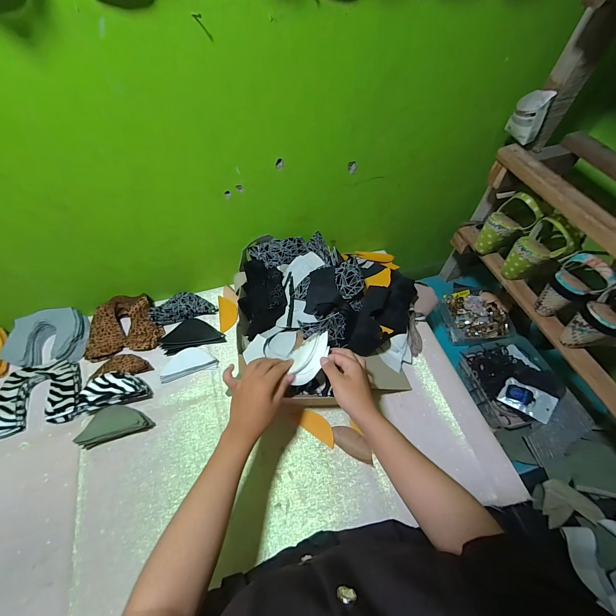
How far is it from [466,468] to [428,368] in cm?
19.6

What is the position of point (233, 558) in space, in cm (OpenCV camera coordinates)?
(-12.2, 41.4, 48.8)

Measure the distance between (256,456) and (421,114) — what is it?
72.0 cm

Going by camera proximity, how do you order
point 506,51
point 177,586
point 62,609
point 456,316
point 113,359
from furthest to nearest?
point 456,316, point 113,359, point 506,51, point 62,609, point 177,586

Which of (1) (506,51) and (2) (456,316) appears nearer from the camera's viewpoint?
(1) (506,51)

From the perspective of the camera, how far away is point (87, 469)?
0.548 metres

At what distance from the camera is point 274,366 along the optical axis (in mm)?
474

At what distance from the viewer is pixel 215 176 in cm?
53.7

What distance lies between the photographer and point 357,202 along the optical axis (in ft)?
2.191

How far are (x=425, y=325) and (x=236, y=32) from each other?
2.034 feet

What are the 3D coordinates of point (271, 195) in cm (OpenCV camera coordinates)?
(-7.3, -22.6, 59.4)

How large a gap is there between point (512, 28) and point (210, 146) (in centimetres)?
52.9

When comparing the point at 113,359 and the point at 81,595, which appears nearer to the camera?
the point at 81,595

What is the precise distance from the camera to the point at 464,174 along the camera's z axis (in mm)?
696

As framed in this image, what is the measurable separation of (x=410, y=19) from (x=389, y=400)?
2.105 ft

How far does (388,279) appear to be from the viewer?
640 millimetres

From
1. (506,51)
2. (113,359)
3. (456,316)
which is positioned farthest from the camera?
(456,316)

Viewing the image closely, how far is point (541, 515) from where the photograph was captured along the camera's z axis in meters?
0.594

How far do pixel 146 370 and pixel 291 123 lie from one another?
22.62 inches

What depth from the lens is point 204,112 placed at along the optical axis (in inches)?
17.68

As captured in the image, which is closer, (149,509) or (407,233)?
(149,509)

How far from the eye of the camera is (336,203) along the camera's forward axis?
25.96 inches

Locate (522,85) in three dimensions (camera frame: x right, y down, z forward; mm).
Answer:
(398, -413, 547)
